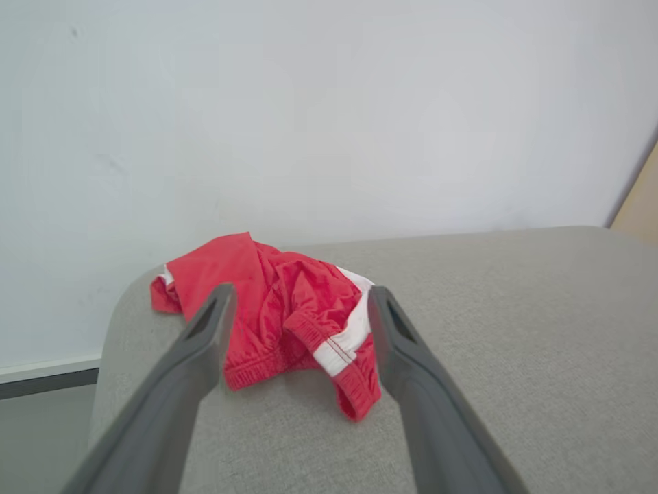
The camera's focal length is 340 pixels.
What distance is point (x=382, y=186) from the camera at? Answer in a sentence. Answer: Point (x=382, y=186) sits 0.688 m from the camera.
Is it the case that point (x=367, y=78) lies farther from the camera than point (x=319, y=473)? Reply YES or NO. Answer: YES
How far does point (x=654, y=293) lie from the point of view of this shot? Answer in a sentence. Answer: Point (x=654, y=293) appears at a camera distance of 0.432 m.
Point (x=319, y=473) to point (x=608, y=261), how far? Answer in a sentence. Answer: The distance from point (x=319, y=473) to point (x=608, y=261) is 0.536 m.
